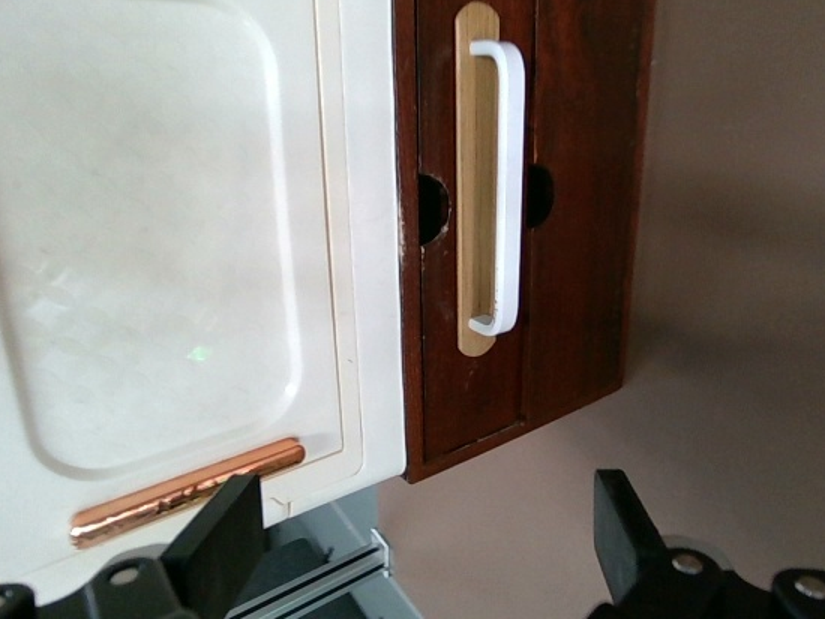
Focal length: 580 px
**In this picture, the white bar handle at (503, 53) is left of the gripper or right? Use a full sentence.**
The white bar handle at (503, 53) lies to the gripper's right.

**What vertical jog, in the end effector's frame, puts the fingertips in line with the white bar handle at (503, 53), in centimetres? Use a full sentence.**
The up/down move of the end effector in its own frame that lines it up with the white bar handle at (503, 53) is 13.8 centimetres up.

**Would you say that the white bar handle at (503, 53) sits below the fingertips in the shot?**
No.

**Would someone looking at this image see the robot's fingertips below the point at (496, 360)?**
Yes.

